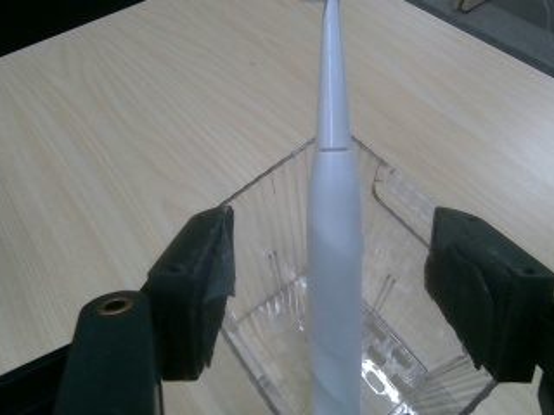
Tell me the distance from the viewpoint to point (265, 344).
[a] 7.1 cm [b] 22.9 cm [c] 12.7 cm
[b] 22.9 cm
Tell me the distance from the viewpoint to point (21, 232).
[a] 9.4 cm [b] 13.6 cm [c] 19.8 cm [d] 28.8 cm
[d] 28.8 cm
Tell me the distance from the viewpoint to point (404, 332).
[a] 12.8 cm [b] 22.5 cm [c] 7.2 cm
[b] 22.5 cm
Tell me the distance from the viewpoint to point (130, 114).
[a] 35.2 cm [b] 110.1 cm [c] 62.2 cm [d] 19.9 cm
[a] 35.2 cm
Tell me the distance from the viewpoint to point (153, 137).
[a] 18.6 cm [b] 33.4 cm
[b] 33.4 cm
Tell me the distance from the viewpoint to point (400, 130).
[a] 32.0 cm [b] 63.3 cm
[a] 32.0 cm
